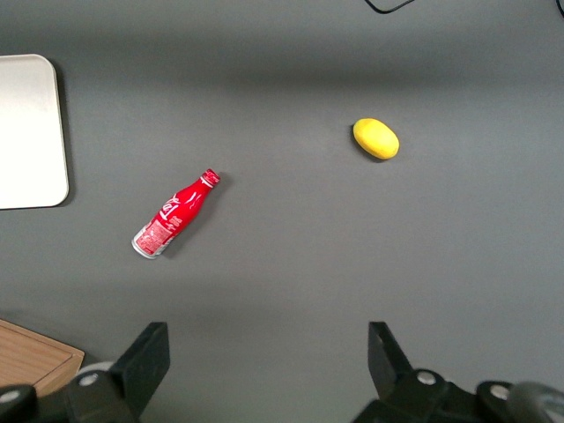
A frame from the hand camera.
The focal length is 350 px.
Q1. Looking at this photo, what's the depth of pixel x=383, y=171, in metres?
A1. 0.58 metres

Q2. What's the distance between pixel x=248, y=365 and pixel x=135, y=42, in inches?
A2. 23 inches

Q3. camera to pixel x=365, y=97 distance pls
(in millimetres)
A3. 570 millimetres

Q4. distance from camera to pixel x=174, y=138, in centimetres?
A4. 57 centimetres

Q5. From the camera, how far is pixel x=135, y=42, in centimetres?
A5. 56 centimetres

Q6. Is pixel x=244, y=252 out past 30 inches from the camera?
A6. no

